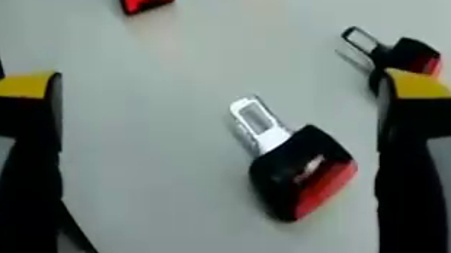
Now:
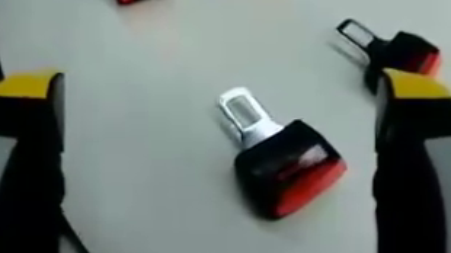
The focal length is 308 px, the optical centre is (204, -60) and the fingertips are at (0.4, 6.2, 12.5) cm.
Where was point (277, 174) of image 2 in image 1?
[292, 178]
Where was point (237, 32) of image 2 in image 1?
[244, 41]
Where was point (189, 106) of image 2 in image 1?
[199, 115]
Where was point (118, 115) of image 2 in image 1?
[128, 125]
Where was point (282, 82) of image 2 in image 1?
[289, 88]
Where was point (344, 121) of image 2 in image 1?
[348, 123]
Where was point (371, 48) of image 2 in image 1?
[375, 54]
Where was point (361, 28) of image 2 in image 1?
[365, 35]
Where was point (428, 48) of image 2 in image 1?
[430, 53]
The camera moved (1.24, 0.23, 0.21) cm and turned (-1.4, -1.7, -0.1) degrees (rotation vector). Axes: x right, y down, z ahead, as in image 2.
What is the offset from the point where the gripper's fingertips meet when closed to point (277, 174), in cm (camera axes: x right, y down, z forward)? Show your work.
Match in image 1: (292, 178)
Lens distortion: too large to triangulate
Estimated depth ≈ 11.5 cm
Right of the camera ≈ 3.5 cm
Down from the camera ≈ 11.5 cm
Offset = (right, down, depth) - fingertips = (3.5, 11.5, 11.5) - (0.4, 6.2, 12.5) = (3.1, 5.3, -1.0) cm
Is that point where the fingertips would close? no
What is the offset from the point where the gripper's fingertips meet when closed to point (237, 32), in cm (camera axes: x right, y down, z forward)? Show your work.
Match in image 1: (244, 41)
Lens distortion: small
With the camera's turn undone = (244, 41) rotated by (1.4, 1.7, 0.1) degrees = (253, 33)
Disparity in x = 253 - 237 = 16 px
Pixels from centre = 253 - 204 = 49 px
Depth = (focal length * move right - pixels from centre * move ahead) / disparity = (308 * 1.24 - 49 * 0.21) / 16 = (381.92 - 10.29) / 16 = 371.63 / 16 = 23.2 cm
Right of the camera ≈ 2.6 cm
Down from the camera ≈ 7.3 cm
Offset = (right, down, depth) - fingertips = (2.6, 7.3, 23.2) - (0.4, 6.2, 12.5) = (2.2, 1.1, 10.7) cm
Is that point where the fingertips would close? no
